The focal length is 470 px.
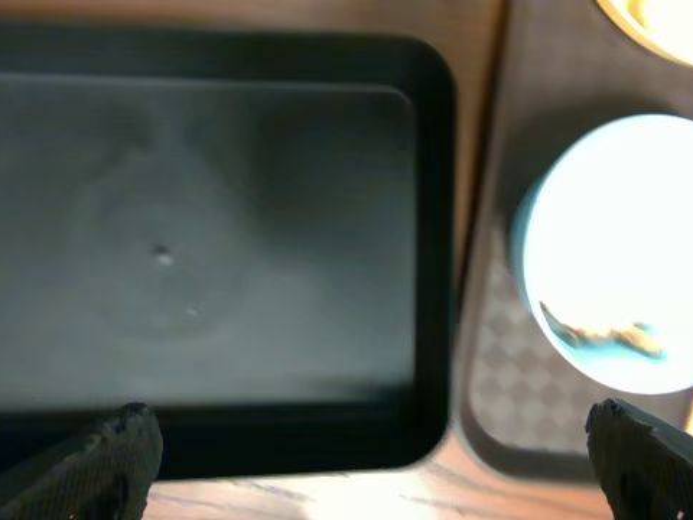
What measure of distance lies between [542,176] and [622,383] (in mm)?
111

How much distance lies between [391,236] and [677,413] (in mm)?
191

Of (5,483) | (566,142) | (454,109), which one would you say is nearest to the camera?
(5,483)

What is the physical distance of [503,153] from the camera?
235 millimetres

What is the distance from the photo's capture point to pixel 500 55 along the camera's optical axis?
0.762 ft

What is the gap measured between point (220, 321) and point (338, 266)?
6.4cm

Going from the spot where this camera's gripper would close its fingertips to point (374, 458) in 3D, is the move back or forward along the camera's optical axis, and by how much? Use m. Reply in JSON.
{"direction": "forward", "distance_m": 0.130}

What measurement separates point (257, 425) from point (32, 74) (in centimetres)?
19.6

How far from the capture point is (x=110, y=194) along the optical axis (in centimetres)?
22.6

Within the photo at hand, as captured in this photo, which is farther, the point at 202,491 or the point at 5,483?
the point at 202,491

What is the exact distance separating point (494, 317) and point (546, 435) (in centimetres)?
7.3

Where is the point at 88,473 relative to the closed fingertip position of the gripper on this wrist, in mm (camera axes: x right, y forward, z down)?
(-46, -18, 1)

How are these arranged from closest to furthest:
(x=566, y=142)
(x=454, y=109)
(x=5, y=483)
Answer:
1. (x=5, y=483)
2. (x=454, y=109)
3. (x=566, y=142)

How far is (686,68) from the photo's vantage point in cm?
23.8

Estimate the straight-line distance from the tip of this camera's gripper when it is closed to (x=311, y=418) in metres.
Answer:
0.15

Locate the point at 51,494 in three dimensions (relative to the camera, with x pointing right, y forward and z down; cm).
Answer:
(-4.2, 6.9, 3.4)

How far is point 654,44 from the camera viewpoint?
0.23 metres

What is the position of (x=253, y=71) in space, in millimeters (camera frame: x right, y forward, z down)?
(-44, 224, -89)

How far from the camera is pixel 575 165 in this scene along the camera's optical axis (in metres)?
0.24

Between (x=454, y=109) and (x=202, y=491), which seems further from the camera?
(x=202, y=491)

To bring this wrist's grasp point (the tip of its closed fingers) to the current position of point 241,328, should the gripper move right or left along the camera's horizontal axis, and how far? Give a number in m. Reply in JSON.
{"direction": "left", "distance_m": 0.055}

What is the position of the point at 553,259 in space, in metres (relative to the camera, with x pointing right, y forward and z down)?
(0.108, 0.239, 0.000)

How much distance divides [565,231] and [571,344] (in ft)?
0.19

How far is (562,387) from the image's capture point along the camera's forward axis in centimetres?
24.6

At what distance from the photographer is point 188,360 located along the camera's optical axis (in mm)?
234

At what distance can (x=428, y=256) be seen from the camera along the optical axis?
0.767 feet

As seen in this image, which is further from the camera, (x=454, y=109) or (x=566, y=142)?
(x=566, y=142)
